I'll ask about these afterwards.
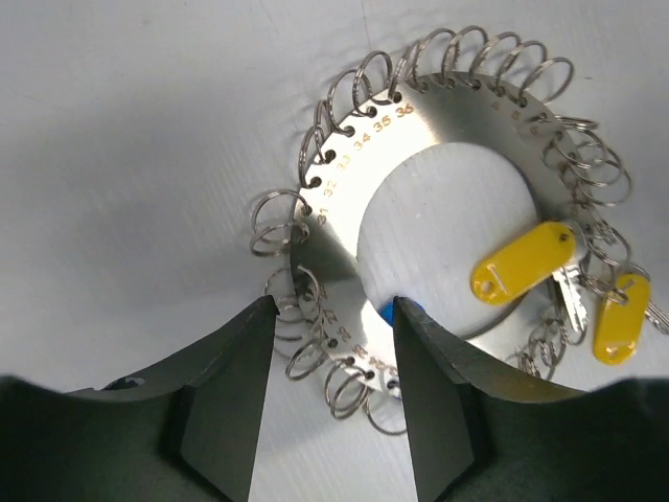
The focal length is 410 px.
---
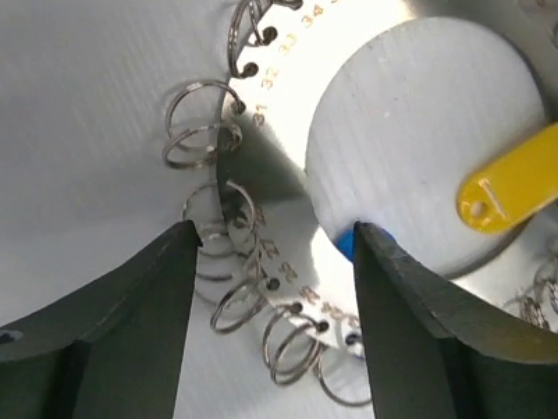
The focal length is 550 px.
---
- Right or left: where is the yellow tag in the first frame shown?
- Right.
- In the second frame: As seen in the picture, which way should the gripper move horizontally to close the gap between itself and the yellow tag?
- Right.
